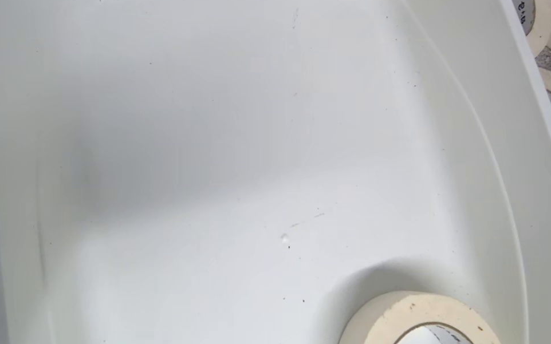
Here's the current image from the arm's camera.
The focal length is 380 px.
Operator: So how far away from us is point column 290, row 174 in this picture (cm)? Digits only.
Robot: 30.0
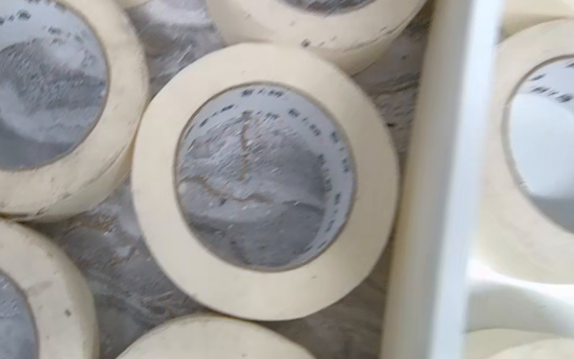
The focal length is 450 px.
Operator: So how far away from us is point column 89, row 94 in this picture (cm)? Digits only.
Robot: 22.6
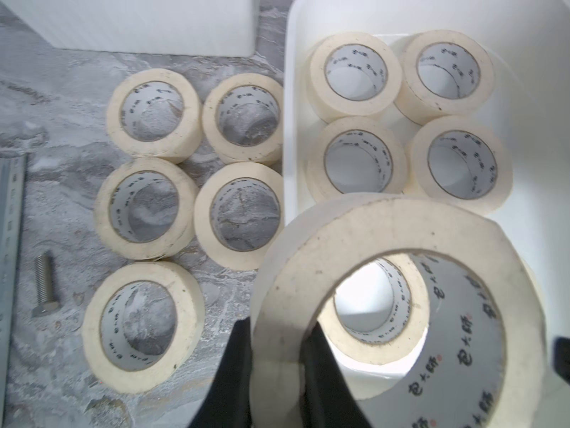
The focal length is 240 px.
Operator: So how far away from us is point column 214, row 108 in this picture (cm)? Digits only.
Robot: 29.0
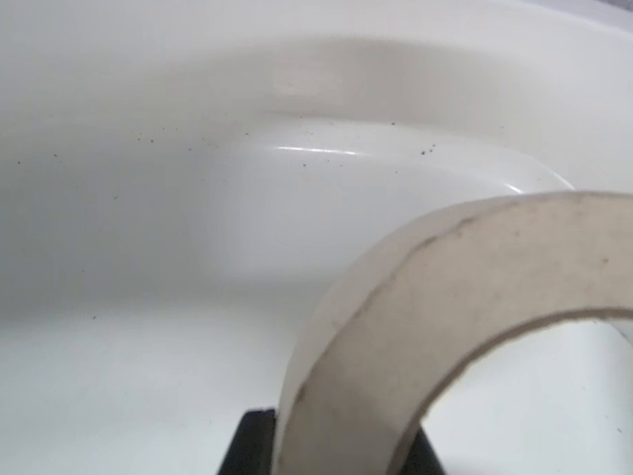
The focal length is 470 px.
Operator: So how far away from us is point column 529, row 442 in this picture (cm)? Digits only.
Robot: 20.3
